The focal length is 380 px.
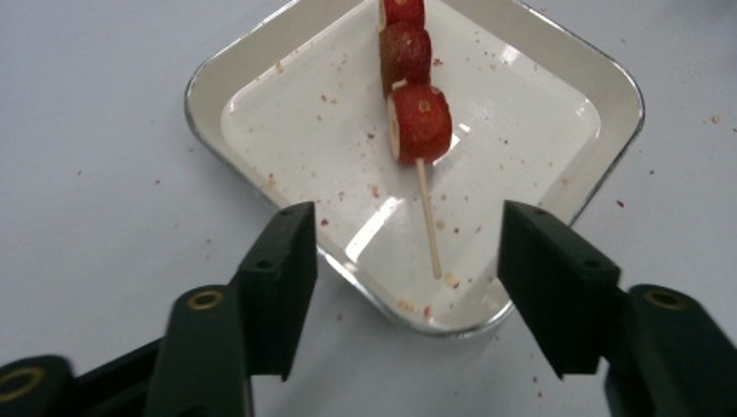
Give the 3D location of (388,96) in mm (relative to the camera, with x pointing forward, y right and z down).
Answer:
(150, 8, -45)

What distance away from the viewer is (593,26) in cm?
20.1

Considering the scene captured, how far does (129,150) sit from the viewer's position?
0.16 m

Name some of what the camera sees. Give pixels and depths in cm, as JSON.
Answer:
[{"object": "white tray", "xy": [261, 105], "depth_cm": 16.7}]

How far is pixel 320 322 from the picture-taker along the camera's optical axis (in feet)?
0.44

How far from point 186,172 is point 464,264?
4.64 inches

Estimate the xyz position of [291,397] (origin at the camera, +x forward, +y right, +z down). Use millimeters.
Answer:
(125, -26, 63)

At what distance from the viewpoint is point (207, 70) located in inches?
6.05

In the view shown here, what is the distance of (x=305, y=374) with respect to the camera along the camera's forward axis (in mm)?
128

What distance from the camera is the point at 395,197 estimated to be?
0.15 m

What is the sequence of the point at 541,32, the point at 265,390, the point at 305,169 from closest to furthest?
1. the point at 265,390
2. the point at 305,169
3. the point at 541,32

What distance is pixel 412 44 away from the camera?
0.15m

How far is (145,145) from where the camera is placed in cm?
15.9

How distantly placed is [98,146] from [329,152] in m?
0.10

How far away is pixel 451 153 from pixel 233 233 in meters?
0.10

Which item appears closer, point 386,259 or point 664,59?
point 386,259

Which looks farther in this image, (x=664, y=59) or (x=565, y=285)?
(x=664, y=59)

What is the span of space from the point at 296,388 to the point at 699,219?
177mm
